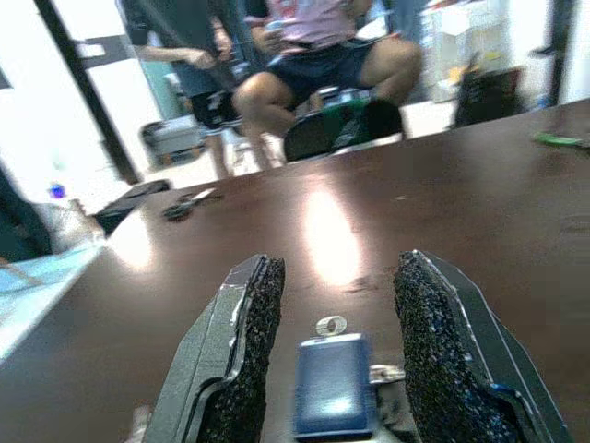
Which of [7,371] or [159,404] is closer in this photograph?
[159,404]

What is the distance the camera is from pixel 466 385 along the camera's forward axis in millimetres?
67

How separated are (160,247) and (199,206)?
0.463 feet

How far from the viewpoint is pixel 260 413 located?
3.04 inches

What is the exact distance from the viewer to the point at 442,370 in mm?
73

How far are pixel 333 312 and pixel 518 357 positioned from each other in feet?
0.857

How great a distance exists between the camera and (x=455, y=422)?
0.224 feet

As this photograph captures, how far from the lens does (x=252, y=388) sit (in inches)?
2.90

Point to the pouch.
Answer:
[335, 398]

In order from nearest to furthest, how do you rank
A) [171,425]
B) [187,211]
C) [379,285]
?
[171,425]
[379,285]
[187,211]

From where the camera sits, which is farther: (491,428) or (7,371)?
(7,371)

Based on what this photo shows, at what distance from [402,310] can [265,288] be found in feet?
0.128

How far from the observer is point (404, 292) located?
0.337ft

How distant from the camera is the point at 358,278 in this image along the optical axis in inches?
14.50

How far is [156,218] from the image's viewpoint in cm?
67.8

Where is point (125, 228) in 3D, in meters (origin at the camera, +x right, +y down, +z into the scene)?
(-0.309, 0.013, 0.669)

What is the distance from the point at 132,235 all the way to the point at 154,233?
0.153ft

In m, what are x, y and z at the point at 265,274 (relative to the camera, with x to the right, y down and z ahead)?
(-0.008, 0.014, 0.097)
